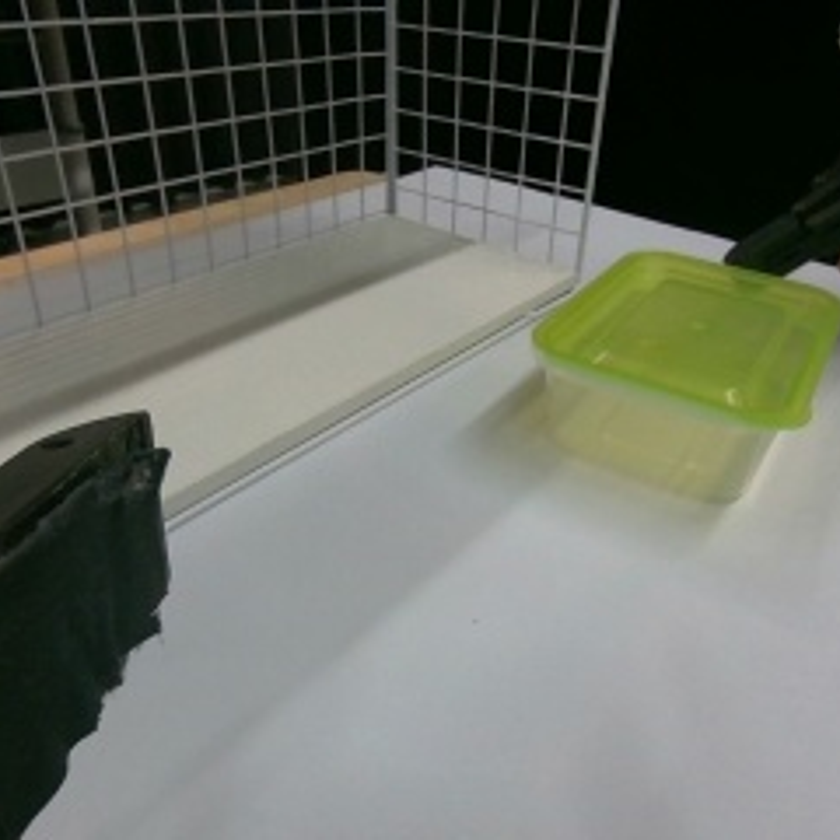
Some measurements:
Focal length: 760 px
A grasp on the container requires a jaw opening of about 11.5 cm.
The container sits 35.8 cm from the camera.
